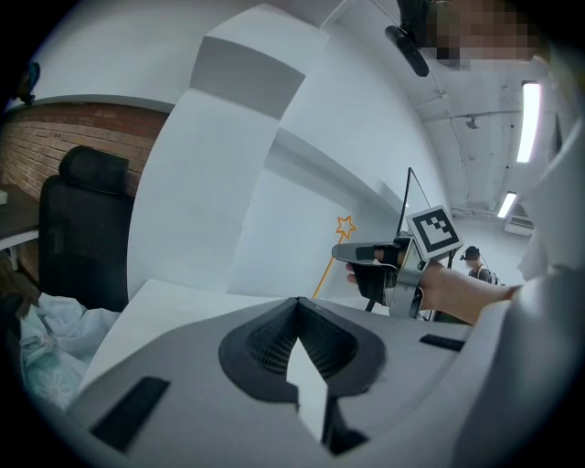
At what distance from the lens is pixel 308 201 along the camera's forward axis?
2.597 ft

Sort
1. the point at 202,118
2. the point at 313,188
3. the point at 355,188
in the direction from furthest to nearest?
the point at 355,188 → the point at 313,188 → the point at 202,118

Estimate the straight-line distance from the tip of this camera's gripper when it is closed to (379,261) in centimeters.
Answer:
13.3

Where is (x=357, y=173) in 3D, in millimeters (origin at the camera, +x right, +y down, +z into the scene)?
(368, -338, 718)

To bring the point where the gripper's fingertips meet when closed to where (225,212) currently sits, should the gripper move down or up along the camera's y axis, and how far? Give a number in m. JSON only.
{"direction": "up", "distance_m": 0.121}

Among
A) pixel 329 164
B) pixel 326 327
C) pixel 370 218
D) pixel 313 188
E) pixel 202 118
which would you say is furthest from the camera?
pixel 370 218

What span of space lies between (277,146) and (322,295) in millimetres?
1028

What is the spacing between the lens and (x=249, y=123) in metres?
0.423

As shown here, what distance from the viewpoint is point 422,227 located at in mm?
142

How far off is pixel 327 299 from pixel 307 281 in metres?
0.288

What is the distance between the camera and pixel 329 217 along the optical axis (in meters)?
0.875

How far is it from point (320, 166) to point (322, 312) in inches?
32.27

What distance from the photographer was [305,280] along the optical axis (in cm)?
87.7

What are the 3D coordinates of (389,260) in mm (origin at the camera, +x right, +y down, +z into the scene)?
(134, 40, 169)

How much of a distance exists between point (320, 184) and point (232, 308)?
0.774 meters

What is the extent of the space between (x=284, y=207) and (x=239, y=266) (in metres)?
0.394

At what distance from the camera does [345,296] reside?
1103 mm

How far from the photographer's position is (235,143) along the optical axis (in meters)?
0.419

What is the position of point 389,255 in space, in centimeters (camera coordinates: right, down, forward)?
(13.5, 3.3, 17.0)

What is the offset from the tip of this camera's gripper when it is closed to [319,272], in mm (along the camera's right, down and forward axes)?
(167, 230, 807)

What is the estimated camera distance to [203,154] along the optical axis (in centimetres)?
38.2

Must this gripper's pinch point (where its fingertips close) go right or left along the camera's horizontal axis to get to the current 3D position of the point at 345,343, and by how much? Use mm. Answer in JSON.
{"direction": "right", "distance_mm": 19}

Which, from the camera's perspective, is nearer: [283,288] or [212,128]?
[212,128]

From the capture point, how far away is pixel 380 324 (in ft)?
0.198

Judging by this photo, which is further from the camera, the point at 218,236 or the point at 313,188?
the point at 313,188

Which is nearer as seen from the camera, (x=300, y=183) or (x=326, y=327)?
(x=326, y=327)

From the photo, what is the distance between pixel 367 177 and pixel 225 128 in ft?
2.603
